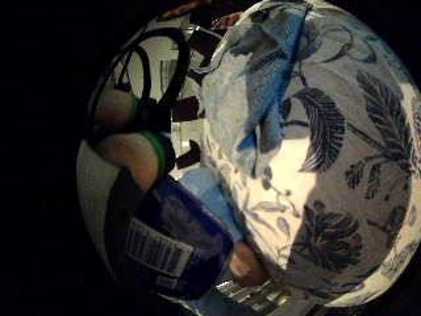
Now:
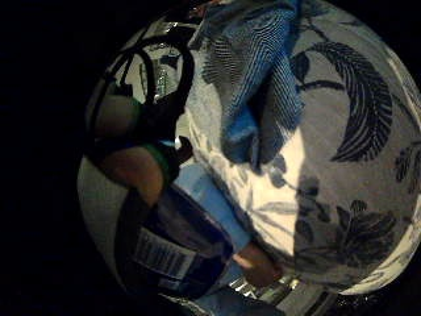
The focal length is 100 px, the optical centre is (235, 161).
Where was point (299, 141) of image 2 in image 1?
[280, 158]
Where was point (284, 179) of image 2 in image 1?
[270, 183]
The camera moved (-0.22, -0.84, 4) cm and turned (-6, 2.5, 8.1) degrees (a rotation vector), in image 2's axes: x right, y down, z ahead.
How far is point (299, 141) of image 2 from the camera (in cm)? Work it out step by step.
Match in image 1: (280, 158)
Lens distortion: too large to triangulate
Depth by eye: about 7.1 cm
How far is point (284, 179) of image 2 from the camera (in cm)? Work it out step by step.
Match in image 1: (270, 183)
Lens distortion: too large to triangulate
Depth by eye: about 9.3 cm
